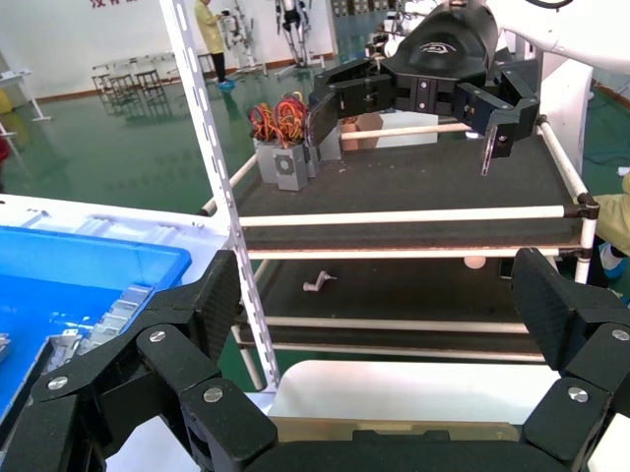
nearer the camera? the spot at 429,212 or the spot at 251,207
The spot at 429,212, by the look of it.

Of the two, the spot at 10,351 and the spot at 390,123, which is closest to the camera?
I'd say the spot at 10,351.

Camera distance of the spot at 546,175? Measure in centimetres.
Roughly 133.9 centimetres.

